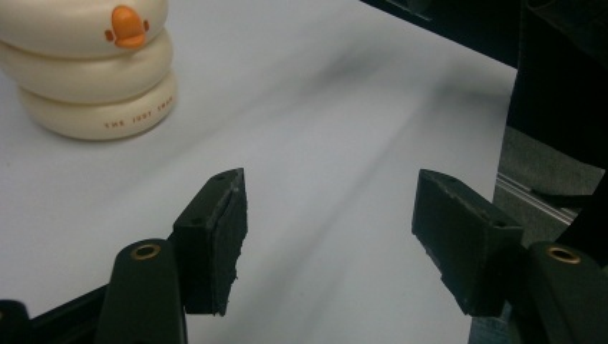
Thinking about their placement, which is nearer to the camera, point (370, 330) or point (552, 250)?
point (552, 250)

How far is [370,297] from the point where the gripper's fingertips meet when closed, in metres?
0.115

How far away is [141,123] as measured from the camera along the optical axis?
22.7cm

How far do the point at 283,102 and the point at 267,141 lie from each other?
0.180 feet

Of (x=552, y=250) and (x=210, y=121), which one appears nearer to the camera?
(x=552, y=250)

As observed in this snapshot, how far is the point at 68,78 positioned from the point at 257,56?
191mm

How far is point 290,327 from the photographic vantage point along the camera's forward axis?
176mm

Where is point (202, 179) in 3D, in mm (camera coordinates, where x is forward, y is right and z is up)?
(225, -73, -6)

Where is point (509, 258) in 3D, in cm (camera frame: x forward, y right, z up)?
(7.1, 4.7, -2.0)

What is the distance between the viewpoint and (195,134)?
0.252 metres

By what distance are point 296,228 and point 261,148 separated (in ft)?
0.252

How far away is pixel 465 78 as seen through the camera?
407mm

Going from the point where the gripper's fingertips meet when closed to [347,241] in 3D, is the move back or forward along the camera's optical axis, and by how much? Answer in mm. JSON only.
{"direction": "forward", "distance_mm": 105}

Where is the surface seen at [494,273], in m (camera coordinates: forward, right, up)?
(0.072, 0.044, -0.024)

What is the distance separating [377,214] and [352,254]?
43 millimetres

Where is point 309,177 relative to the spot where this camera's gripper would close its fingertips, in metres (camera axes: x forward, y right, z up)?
(0.134, -0.006, 0.004)

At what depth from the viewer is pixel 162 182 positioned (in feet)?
0.713

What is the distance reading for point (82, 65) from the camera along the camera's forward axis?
184mm

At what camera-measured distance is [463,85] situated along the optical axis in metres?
0.395

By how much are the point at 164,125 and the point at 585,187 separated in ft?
4.648

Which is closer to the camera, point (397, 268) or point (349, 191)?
point (397, 268)

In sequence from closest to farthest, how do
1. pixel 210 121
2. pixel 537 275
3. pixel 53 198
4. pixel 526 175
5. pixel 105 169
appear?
pixel 537 275, pixel 53 198, pixel 105 169, pixel 210 121, pixel 526 175

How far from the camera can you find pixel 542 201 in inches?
40.01

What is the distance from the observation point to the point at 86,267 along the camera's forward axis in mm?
173

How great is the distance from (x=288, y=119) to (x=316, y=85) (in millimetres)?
66

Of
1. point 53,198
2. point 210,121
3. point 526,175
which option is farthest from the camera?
point 526,175

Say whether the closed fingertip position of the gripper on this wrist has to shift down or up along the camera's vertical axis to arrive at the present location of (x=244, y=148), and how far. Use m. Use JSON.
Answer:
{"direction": "up", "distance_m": 0.027}
